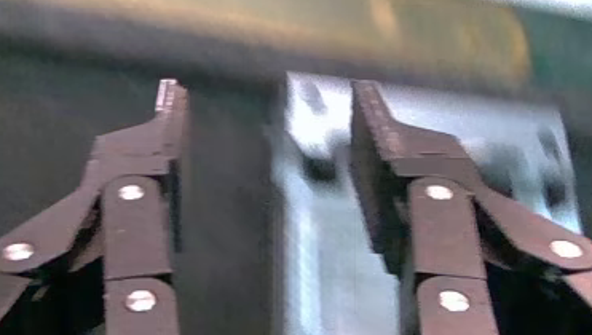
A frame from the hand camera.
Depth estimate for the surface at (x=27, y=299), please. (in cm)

Depth: 8.5 centimeters.

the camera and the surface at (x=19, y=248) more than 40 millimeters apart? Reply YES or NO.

YES

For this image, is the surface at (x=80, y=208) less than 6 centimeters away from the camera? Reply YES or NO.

NO

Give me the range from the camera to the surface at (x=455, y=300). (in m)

0.087 meters or so.

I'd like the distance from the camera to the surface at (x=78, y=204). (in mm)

100 millimeters.

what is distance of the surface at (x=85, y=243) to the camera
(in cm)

I'd say 9.7 centimeters.

